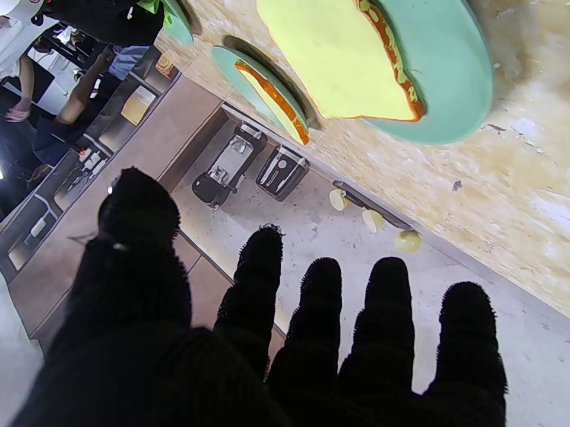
Prompt: What's the distance from my viewpoint to the surface at (x=550, y=161)?
[A] 11.7 inches
[B] 5.6 inches
[C] 8.1 inches
Response: C

Prompt: Distance of the surface at (x=550, y=161) relative to the surface at (x=38, y=252)?
[A] 41.9 inches
[B] 19.7 inches
Response: A

Prompt: How far is the surface at (x=424, y=102) to the surface at (x=521, y=251)?
[A] 16.7 inches
[B] 9.4 inches
Response: B

Prompt: For the surface at (x=507, y=163) and the surface at (x=38, y=252), whose distance to the camera is larger?
[A] the surface at (x=38, y=252)
[B] the surface at (x=507, y=163)
Response: A

Prompt: Along the viewing direction, how far away is the surface at (x=521, y=251)?
[A] 62.9 inches
[B] 38.1 inches
[C] 14.0 inches
[D] 23.1 inches
Response: C

